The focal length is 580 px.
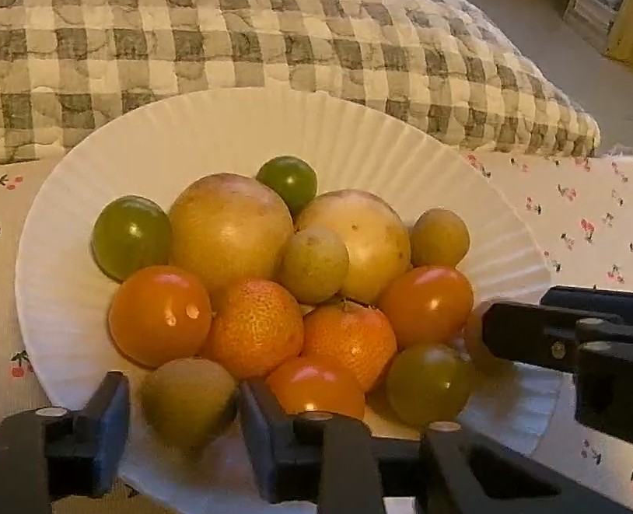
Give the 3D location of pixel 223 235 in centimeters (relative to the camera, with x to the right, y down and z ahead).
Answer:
(-3.4, -0.8, 20.8)

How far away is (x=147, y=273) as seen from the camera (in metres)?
0.177

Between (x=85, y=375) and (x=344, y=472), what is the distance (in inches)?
4.36

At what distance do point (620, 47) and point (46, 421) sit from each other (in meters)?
2.086

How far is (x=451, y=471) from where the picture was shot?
8.3 cm

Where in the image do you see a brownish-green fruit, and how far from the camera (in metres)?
(190,400), 0.143 metres

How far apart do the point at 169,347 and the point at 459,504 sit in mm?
122

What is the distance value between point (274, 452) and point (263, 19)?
0.854 ft

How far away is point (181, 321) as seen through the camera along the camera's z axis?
0.175 metres

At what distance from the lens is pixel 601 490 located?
0.232 m

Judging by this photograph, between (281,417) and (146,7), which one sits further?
(146,7)

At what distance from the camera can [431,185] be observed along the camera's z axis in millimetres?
273

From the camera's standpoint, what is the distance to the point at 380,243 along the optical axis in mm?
227

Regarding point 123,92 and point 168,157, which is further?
point 123,92

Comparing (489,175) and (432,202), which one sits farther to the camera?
(489,175)

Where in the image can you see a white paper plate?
(77, 222)

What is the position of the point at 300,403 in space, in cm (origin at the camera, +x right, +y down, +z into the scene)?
(-0.4, 4.4, 17.0)

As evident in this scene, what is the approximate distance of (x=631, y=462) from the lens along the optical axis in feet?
0.806

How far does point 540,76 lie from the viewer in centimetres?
39.6
